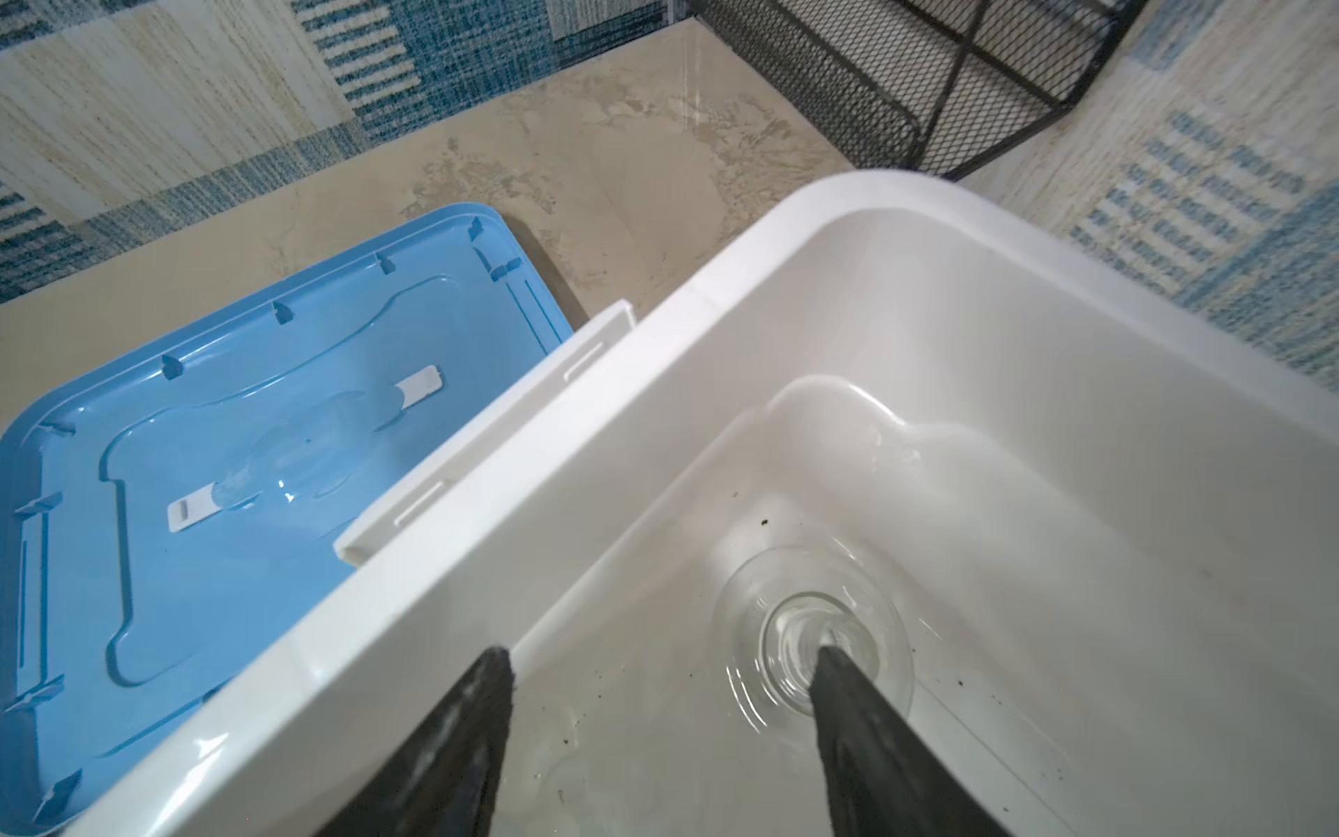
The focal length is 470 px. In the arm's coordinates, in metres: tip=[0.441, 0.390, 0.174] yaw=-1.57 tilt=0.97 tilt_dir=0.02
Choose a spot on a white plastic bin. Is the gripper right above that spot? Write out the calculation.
White plastic bin: pixel (904, 385)
Where the gripper would land: (668, 687)
Gap right in the picture ≈ 0.080 m
Gap up in the picture ≈ 0.080 m
Picture right, in the arm's axes = (cos(yaw), sin(yaw)) = (cos(-1.57), sin(-1.57)) = (0.001, -1.000)
Picture up, in the arm's axes = (-sin(yaw), cos(yaw)) = (1.000, 0.001)
Move = gap right × picture right + gap up × picture up = 0.080 × (0.001, -1.000) + 0.080 × (1.000, 0.001) = (0.080, -0.080) m
Goal = tip + move = (0.441, 0.390) + (0.080, -0.080) = (0.521, 0.310) m
Distance to move = √(0.080² + (-0.080)²) = 0.113 m
Lined up (within 0.02 m)? 0.113 ≥ 0.02, so no
